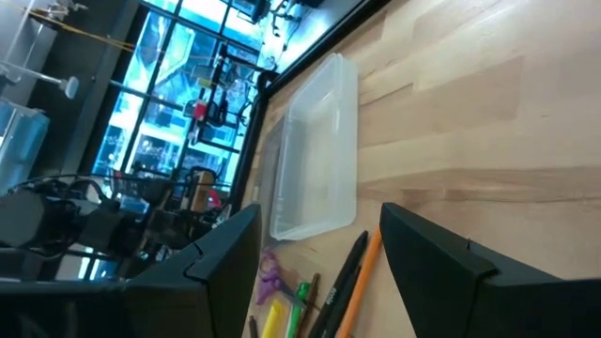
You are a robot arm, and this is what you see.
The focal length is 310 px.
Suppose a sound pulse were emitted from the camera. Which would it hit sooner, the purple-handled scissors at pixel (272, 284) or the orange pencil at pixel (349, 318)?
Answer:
the orange pencil
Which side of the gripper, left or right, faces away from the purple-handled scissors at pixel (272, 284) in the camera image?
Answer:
right
